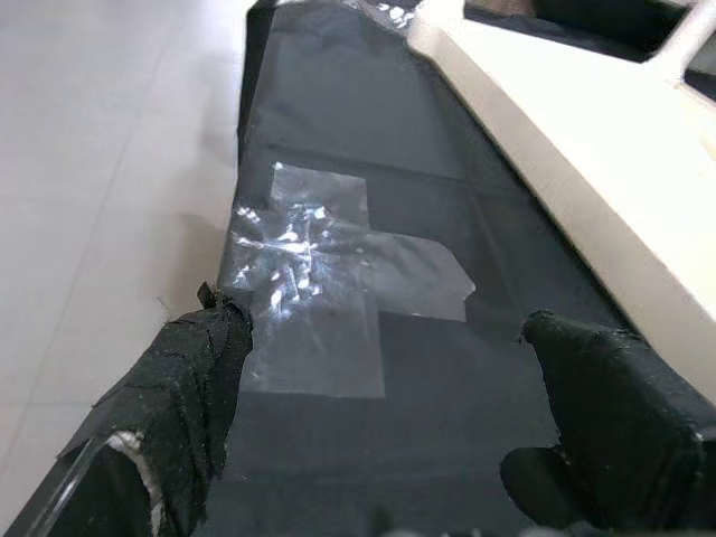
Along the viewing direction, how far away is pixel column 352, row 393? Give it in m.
about 0.182 metres
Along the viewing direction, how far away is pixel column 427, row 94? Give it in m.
about 0.413 metres
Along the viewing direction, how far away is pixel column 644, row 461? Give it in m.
about 0.068 metres
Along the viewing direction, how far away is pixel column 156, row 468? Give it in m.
about 0.062 metres
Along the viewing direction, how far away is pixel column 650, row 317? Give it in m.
about 0.250 metres
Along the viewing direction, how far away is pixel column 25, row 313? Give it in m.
about 0.880 metres
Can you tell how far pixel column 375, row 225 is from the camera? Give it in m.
about 0.261 metres
